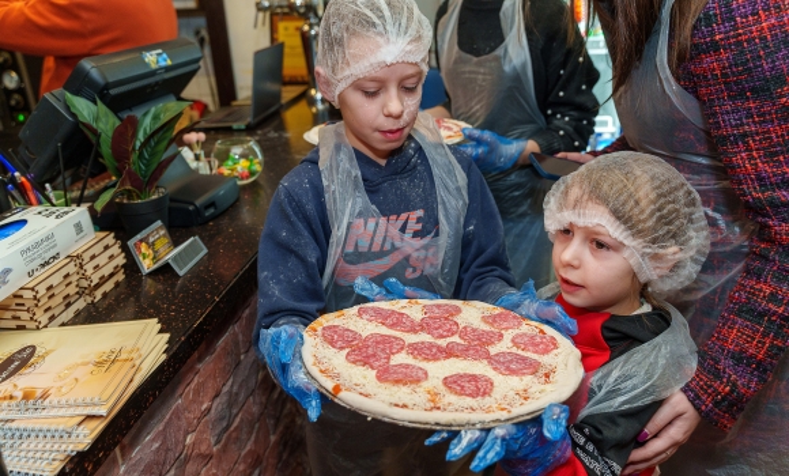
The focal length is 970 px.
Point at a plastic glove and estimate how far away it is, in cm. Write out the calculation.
Pixel: (290, 365)
Endpoints: (272, 328), (316, 419)
Apparent size = √((316 - 272)² + (419 - 328)²) = 101 px
Actual size ≈ 12.2 cm
Distance from the camera = focal length · actual size / apparent size = 970 · 12.2 / 101 = 117.2 cm
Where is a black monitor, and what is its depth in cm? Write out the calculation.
Pixel: (113, 90)
Endpoints: (19, 155), (193, 42)
Apparent size = √((193 - 19)² + (155 - 42)²) = 207 px
Actual size ≈ 32.9 cm
Distance from the camera = focal length · actual size / apparent size = 970 · 32.9 / 207 = 154.2 cm
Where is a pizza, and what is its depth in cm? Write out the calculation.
Pixel: (441, 362)
Endpoints: (302, 354), (582, 373)
Apparent size = √((582 - 302)² + (373 - 354)²) = 281 px
Actual size ≈ 33.3 cm
Distance from the camera = focal length · actual size / apparent size = 970 · 33.3 / 281 = 115.0 cm
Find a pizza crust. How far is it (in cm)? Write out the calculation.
Pixel: (433, 389)
Endpoints: (305, 365), (580, 381)
Apparent size = √((580 - 305)² + (381 - 365)²) = 275 px
Actual size ≈ 31.0 cm
Distance from the camera = focal length · actual size / apparent size = 970 · 31.0 / 275 = 109.3 cm
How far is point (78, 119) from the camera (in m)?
1.462
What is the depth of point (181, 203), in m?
1.622
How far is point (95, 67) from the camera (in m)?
1.505
